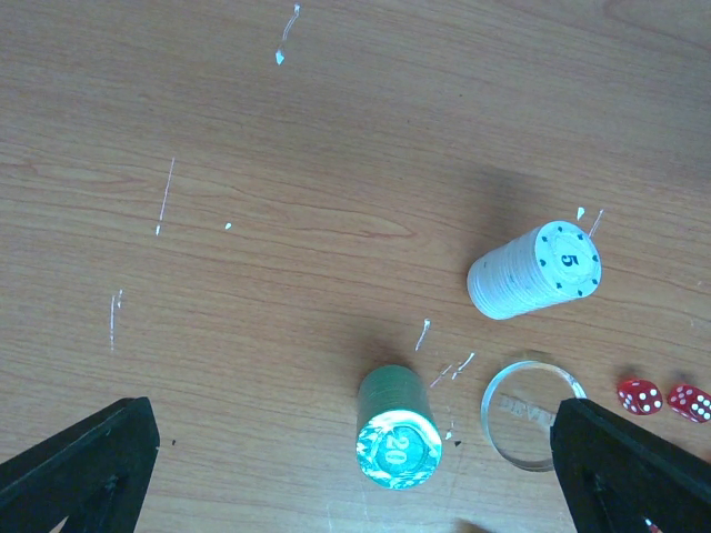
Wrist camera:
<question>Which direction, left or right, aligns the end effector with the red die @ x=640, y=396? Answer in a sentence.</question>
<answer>I'd say right.</answer>
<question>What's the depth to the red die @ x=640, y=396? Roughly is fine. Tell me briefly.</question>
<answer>Depth: 242mm.</answer>
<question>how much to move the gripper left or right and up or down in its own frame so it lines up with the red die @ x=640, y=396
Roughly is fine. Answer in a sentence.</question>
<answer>Move 161mm right and 96mm down.</answer>
